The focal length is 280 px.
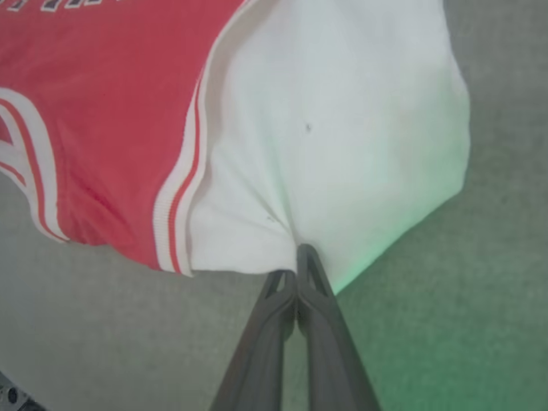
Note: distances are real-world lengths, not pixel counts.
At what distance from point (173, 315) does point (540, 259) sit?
156 millimetres

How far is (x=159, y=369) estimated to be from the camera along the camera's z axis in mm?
139

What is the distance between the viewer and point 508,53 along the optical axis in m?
0.111

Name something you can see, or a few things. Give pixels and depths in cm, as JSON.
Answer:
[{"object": "garment", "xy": [96, 85], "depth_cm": 15.4}]

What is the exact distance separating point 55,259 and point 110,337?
59mm

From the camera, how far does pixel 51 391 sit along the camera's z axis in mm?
161

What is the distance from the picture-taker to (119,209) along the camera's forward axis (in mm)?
142

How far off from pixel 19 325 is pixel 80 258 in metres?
0.067

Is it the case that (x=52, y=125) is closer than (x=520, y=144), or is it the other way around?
(x=520, y=144)

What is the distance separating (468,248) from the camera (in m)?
0.104

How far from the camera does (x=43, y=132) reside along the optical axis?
160 millimetres

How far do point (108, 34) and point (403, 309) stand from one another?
19.8 centimetres

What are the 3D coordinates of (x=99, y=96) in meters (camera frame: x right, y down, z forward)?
(-0.093, -0.058, 0.154)

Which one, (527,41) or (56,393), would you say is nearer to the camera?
(527,41)

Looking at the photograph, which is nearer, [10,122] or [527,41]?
[527,41]

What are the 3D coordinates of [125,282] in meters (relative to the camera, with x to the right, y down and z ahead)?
(-0.077, 0.040, 0.151)

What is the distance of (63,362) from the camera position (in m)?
0.161

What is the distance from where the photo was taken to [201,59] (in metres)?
0.134
